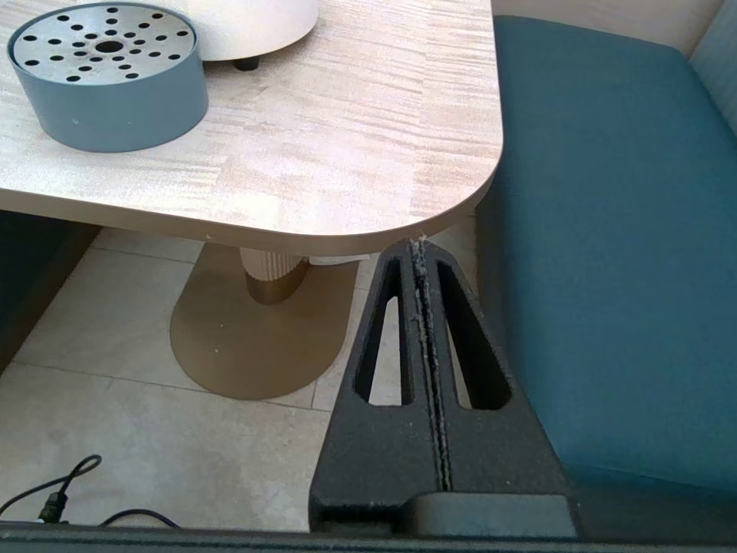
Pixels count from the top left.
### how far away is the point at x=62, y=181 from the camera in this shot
31.6 centimetres or so.

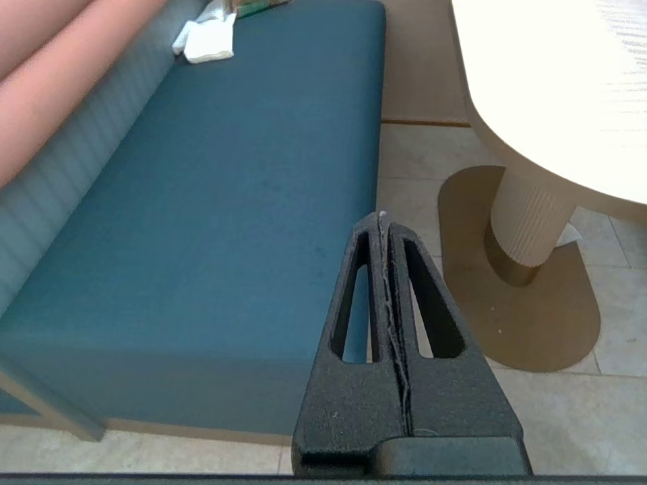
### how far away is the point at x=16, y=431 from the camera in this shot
98.9 centimetres or so.

